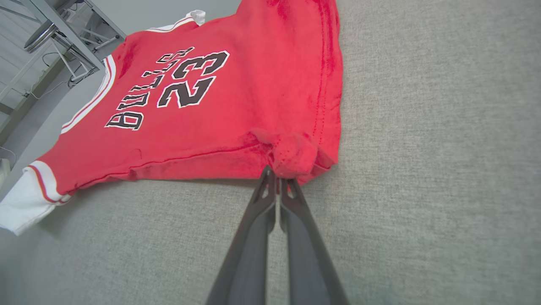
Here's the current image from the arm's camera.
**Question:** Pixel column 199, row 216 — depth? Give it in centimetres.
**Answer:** Roughly 15.9 centimetres from the viewpoint.

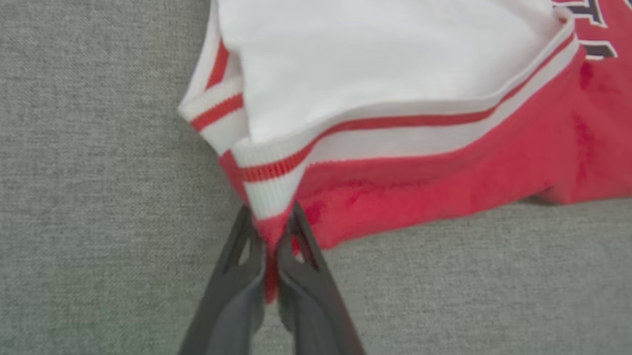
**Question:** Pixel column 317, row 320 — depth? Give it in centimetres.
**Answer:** Roughly 7.0 centimetres from the viewpoint.

